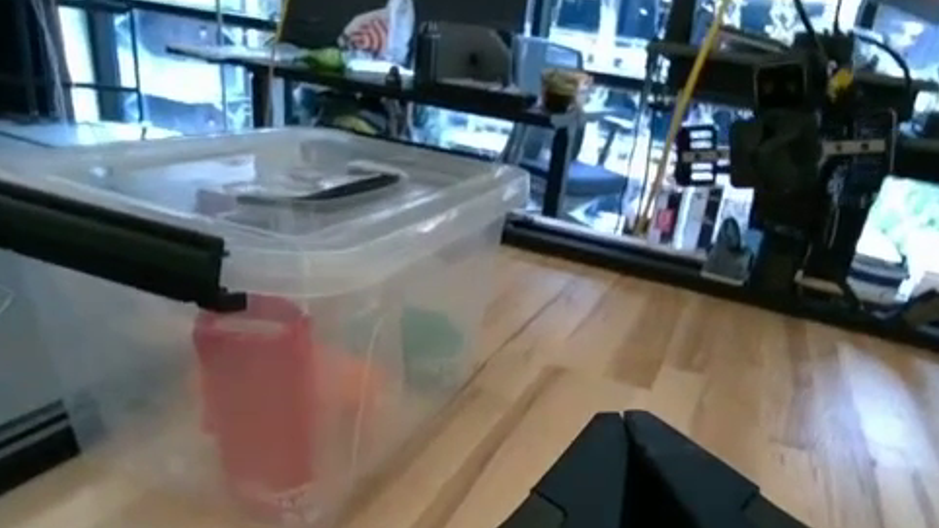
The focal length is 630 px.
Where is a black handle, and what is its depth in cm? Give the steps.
Position in the image: (123, 248)
Endpoints: (101, 276), (120, 213)
Span in the image = sqrt((120 - 101)^2 + (276 - 213)^2) = 66 px
Actual span ≈ 2.6 cm
Distance from the camera = focal length * actual span / span in the image = 630 * 2.6 / 66 = 24.8 cm
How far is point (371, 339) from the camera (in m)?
0.313
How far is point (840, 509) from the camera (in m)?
0.406
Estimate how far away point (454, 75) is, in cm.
233.3
